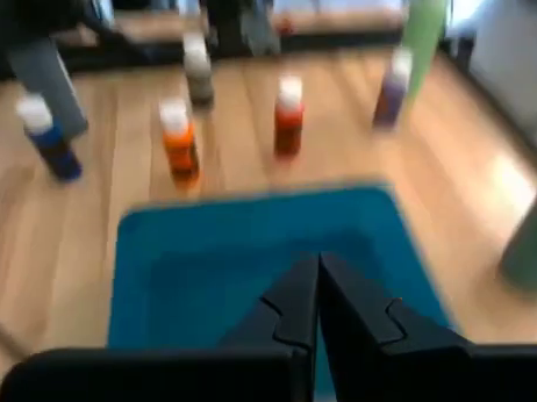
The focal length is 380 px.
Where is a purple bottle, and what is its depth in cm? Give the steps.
Position in the image: (395, 85)
Endpoints: (383, 128), (404, 49)
Size in pixels = √((404 − 383)² + (128 − 49)²) = 82 px
Actual size ≈ 10.2 cm
Distance = focal length × actual size ÷ size in pixels = 380 × 10.2 ÷ 82 = 47.3 cm
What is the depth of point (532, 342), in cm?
34.6
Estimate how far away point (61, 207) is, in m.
0.416
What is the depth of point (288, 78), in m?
0.596
